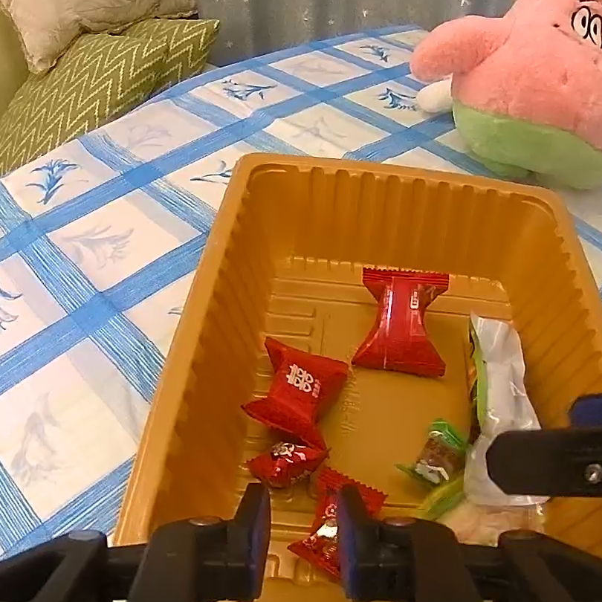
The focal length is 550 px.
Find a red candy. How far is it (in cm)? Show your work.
Pixel: (397, 345)
Endpoints: (398, 371), (406, 271)
Apparent span = √((406 - 398)² + (371 - 271)²) = 100 px
True span ≈ 5.8 cm
Depth = focal length × true span / apparent span = 550 × 5.8 / 100 = 31.9 cm
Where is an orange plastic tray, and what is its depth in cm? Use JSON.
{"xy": [298, 227], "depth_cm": 35.4}
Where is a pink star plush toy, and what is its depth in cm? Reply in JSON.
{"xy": [545, 100], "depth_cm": 35.8}
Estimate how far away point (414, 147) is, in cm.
46.8
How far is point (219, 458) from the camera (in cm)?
24.9
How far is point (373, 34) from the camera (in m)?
0.674
